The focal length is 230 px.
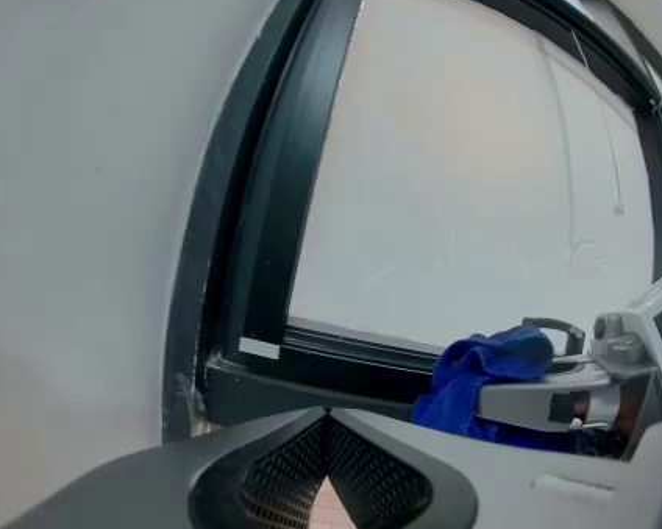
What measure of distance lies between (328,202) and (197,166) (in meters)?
0.15

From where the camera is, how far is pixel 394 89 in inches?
11.73

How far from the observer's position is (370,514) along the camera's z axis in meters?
0.06

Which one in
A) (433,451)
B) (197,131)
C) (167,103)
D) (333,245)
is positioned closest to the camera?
(433,451)

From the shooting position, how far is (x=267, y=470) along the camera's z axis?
5.3cm

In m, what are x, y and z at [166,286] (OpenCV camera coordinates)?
(-0.135, 0.015, 0.169)

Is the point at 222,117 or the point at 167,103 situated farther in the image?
the point at 222,117

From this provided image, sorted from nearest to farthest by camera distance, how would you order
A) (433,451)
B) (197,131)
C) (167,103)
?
(433,451), (167,103), (197,131)

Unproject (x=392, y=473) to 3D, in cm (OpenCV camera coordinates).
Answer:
(2.0, 6.3, 5.4)

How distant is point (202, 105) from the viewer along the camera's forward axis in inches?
6.62

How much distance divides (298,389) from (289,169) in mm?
188

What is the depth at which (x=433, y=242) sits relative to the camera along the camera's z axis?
10.94 inches

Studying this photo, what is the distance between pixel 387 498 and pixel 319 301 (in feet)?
0.72

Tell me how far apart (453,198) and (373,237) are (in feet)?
0.39

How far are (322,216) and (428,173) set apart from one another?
0.15 meters

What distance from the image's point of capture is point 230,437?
2.44 inches

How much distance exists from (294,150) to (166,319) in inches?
7.07

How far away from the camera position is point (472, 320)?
0.27 metres

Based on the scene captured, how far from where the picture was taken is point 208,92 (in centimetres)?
17.1

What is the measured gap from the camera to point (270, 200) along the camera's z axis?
189 mm

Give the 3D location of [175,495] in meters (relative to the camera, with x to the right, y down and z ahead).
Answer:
(-0.036, 0.052, 0.032)

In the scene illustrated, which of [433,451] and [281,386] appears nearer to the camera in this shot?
[433,451]

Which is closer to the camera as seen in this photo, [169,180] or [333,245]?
[169,180]
